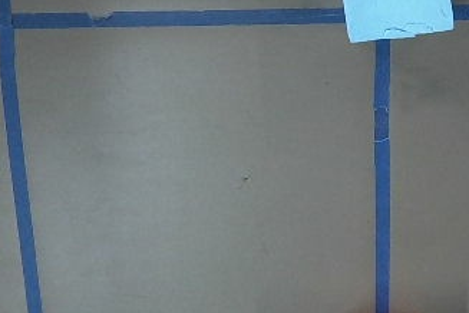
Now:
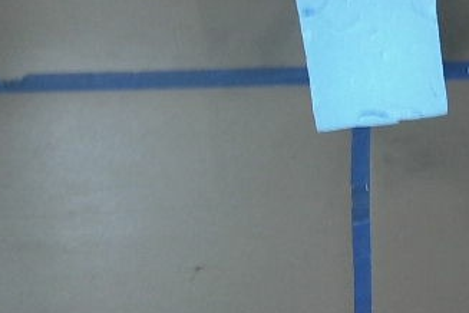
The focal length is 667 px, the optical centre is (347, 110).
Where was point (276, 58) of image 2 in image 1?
[315, 0]
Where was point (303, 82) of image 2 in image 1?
[337, 19]
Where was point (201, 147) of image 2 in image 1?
[252, 74]
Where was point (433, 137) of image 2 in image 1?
[442, 68]
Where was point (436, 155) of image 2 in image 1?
[444, 84]
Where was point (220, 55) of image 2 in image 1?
out of view
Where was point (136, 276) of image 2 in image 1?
[194, 185]
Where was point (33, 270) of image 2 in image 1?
[109, 179]
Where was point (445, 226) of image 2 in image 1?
[451, 145]
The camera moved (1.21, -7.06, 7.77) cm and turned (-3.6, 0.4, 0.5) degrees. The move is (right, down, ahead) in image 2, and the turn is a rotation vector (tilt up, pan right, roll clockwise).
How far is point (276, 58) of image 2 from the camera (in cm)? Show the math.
Match in image 1: (315, 0)
Lens distortion: small
Corrected for the turn = (315, 0) rotated by (3.6, -0.4, -0.5) degrees = (309, -43)
Disparity in y = -43 − 58 = -101 px
Pixels from centre = -43 − 110 = -153 px
Depth = (focal length × move down − pixels from centre × move ahead) / disparity = (667 × (-7.06) − (-153) × 7.77) / (-101) = (-4709.02 − (-1188.81)) / (-101) = -3520.21 / (-101) = 34.9 cm
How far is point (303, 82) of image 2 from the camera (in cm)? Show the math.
Match in image 1: (337, 19)
Lens distortion: small
Corrected for the turn = (337, 19) rotated by (3.6, -0.4, -0.5) degrees = (331, -24)
Disparity in y = -24 − 82 = -106 px
Pixels from centre = -24 − 110 = -134 px
Depth = (focal length × move down − pixels from centre × move ahead) / disparity = (667 × (-7.06) − (-134) × 7.77) / (-106) = (-4709.02 − (-1041.18)) / (-106) = -3667.84 / (-106) = 34.6 cm
